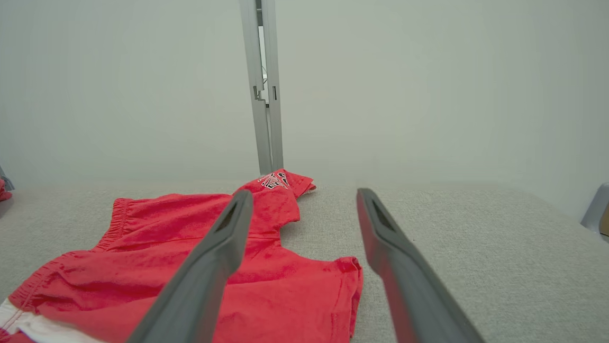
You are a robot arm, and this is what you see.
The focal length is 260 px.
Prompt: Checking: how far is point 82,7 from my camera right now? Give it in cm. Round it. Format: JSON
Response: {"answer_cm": 63}

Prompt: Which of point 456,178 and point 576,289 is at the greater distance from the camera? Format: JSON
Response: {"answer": "point 456,178"}

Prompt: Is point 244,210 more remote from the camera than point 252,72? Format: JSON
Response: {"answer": false}

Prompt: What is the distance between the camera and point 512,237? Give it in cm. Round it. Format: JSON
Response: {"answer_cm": 33}

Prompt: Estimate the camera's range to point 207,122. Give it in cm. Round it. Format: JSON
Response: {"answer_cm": 75}

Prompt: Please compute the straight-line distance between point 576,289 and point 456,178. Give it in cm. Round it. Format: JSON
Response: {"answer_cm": 55}

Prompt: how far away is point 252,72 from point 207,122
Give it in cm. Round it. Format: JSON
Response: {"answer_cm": 19}

